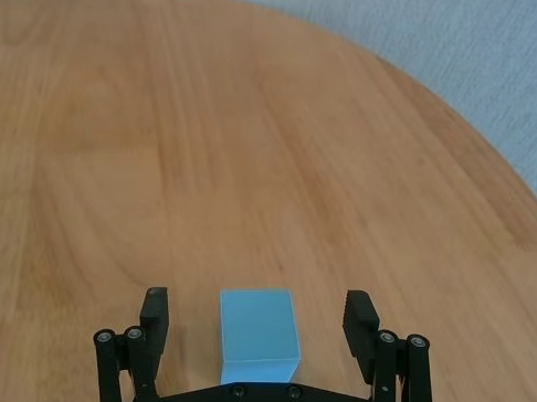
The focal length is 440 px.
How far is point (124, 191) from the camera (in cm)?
25.5
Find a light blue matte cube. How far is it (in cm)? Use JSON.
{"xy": [260, 330], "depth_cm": 17.2}
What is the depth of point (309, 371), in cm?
19.2
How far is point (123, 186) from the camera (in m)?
0.26
